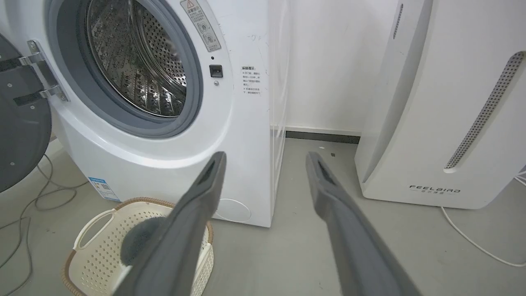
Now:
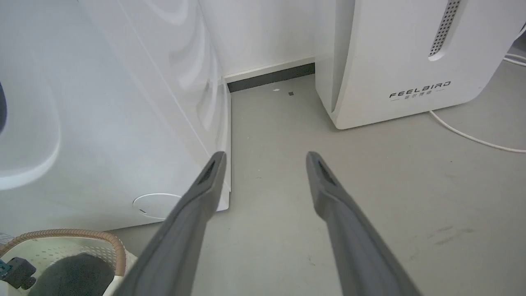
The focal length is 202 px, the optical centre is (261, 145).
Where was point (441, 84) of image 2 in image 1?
[452, 190]
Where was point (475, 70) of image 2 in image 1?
[481, 188]
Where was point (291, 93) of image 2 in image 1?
[333, 154]
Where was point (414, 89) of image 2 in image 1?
[430, 187]
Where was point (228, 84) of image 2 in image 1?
[286, 131]
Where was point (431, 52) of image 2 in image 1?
[447, 166]
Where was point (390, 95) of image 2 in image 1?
[410, 186]
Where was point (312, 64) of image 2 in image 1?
[358, 137]
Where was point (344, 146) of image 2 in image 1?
[365, 211]
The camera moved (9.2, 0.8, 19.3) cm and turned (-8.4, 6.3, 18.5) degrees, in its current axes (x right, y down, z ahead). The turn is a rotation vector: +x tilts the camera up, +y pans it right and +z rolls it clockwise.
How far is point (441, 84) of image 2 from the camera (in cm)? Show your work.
Match in image 1: (452, 190)
Lens distortion: too large to triangulate
Depth ≈ 45.1 cm
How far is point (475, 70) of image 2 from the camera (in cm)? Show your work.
Match in image 1: (481, 188)
Lens distortion: too large to triangulate
Depth ≈ 42.8 cm
